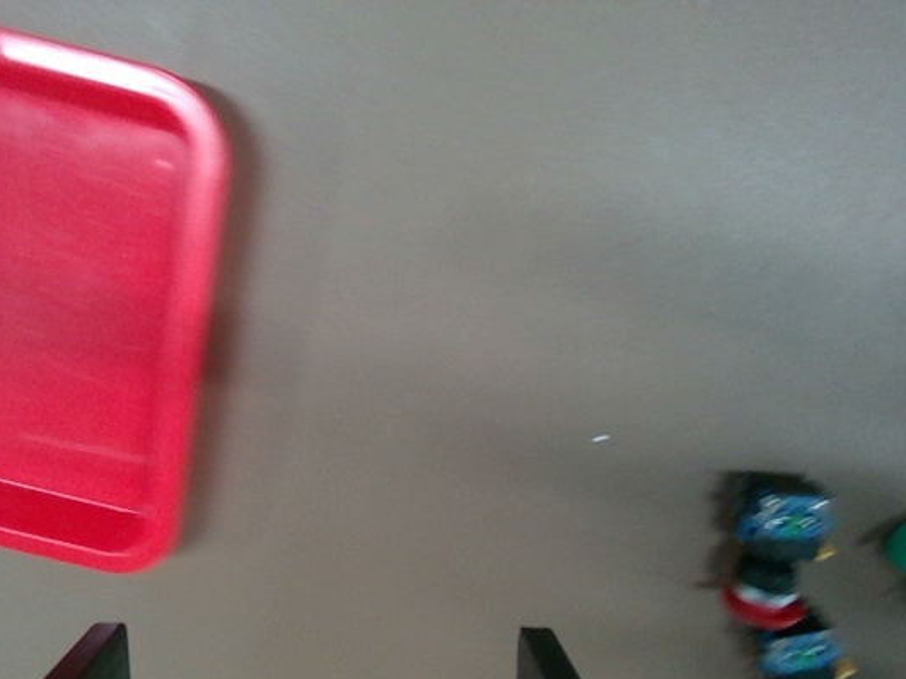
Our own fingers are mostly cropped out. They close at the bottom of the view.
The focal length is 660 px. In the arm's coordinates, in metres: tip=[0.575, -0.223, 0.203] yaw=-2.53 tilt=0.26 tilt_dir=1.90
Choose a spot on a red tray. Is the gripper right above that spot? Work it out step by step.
Red tray: at (21, 188)
Going straight down, the gripper lands at: (373, 406)
Offset right in the picture ≈ -0.174 m
Offset up in the picture ≈ 0.116 m
Picture right, in the arm's axes = (cos(yaw), sin(yaw)) = (cos(-2.53), sin(-2.53)) = (-0.819, -0.574)
Picture up, in the arm's axes = (-sin(yaw), cos(yaw)) = (0.574, -0.819)
Move = offset right · picture right + offset up · picture up = -0.174 · (-0.819, -0.574) + 0.116 · (0.574, -0.819) = (0.209, 0.005) m
Goal = tip + move = (0.575, -0.223) + (0.209, 0.005) = (0.784, -0.218) m
Length of the move = √(0.209² + 0.005²) = 0.209 m
Lined up (within 0.02 m)? 0.209 ≥ 0.02, so no
